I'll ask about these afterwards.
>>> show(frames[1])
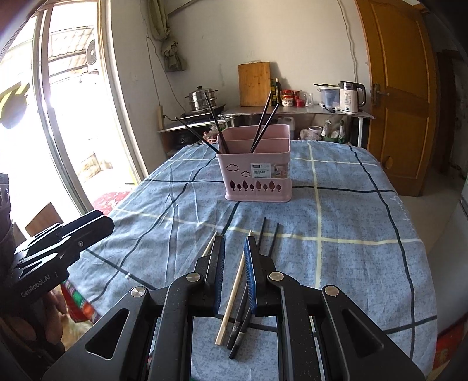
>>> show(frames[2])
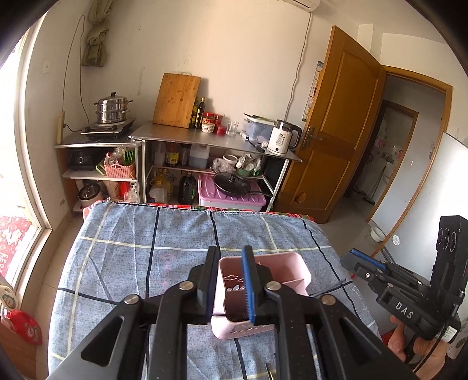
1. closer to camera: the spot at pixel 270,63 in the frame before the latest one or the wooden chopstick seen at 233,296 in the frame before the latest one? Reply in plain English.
That's the wooden chopstick seen at 233,296 in the frame before the latest one.
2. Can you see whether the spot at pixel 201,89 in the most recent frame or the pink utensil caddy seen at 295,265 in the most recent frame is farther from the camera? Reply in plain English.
The spot at pixel 201,89 in the most recent frame lies farther out.
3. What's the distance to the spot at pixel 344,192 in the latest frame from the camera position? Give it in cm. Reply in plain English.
Approximately 279.6 cm.
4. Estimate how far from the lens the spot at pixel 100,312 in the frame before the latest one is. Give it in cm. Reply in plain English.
It's 19.4 cm away.
